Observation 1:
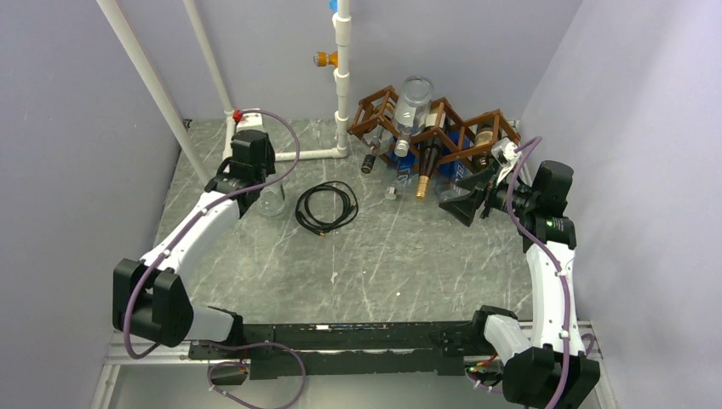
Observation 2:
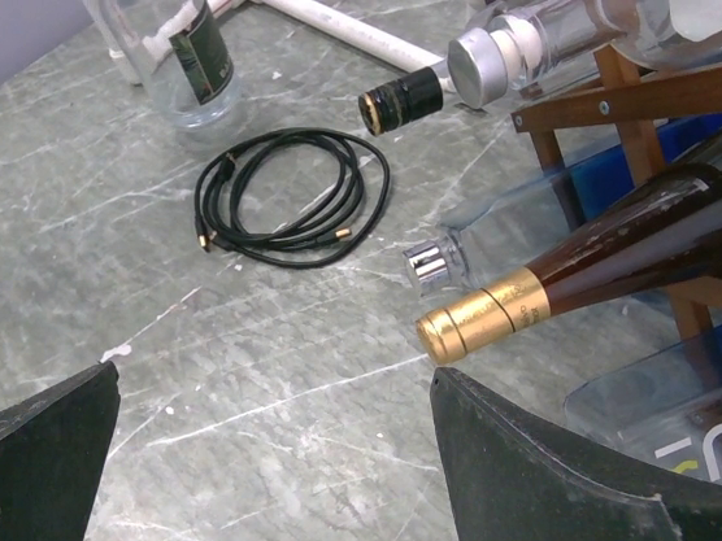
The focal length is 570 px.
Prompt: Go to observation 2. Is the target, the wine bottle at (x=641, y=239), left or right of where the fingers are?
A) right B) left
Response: A

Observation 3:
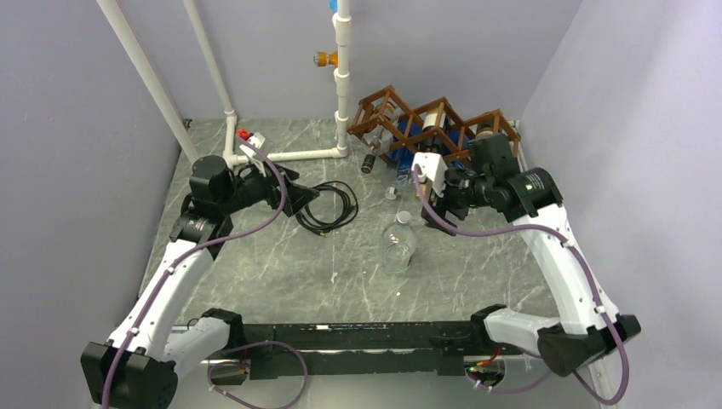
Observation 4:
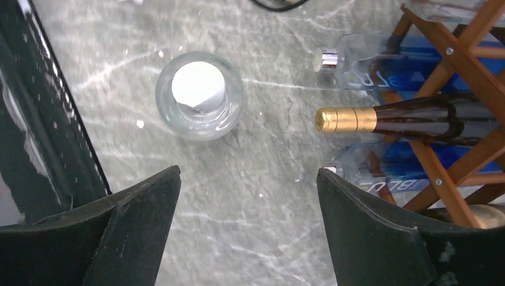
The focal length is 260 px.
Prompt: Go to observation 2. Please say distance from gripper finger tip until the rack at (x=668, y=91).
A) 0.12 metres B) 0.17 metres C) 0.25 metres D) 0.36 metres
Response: C

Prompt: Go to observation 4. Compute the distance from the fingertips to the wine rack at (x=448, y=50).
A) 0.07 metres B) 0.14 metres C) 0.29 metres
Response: C

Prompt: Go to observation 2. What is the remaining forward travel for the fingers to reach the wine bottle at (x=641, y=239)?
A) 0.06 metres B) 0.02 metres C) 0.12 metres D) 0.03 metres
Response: C

